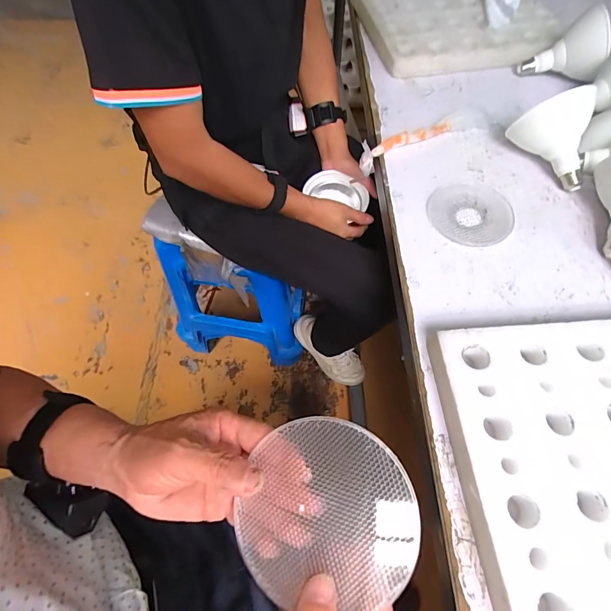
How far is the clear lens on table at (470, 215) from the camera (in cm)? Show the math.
Opposite edges: (426, 215), (514, 215)
True size ≈ 12.4 cm
Size in the image = 514 - 426 = 88 px
Focal length ≈ 370 px
Distance from the camera = focal length × true size / size in the image = 370 × 12.4 / 88 = 52.1 cm
